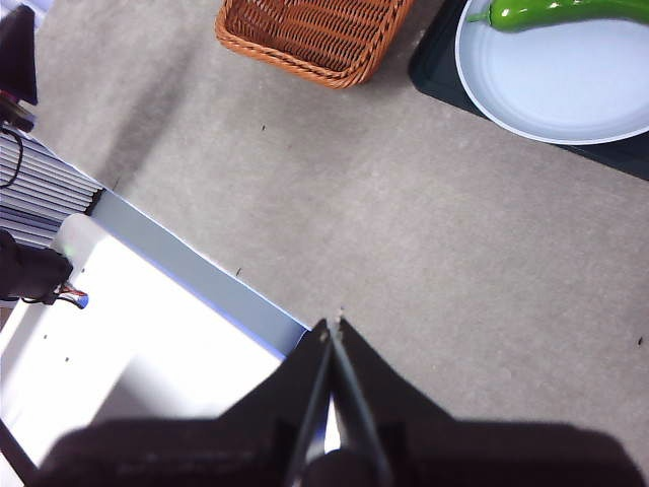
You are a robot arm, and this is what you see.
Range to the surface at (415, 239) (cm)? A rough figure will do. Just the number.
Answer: 40
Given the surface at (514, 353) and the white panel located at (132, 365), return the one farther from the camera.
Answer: white panel located at (132, 365)
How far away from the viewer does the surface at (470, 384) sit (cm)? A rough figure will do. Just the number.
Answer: 36
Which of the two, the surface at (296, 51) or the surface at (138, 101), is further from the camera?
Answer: surface at (138, 101)
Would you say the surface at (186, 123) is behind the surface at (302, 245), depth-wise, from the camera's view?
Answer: Yes
